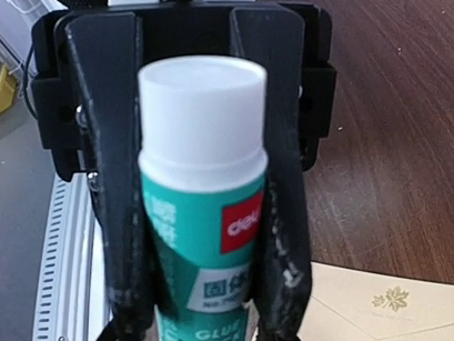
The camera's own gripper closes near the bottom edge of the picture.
left or right from the fingertips to the gold maple-leaf seal at pixel x=392, y=300: right
claw tip to the glue stick at pixel x=202, y=103 distance (cm): 7.4
the gold maple-leaf seal at pixel x=392, y=300 approach depth from the jaw tips (cm): 12.8
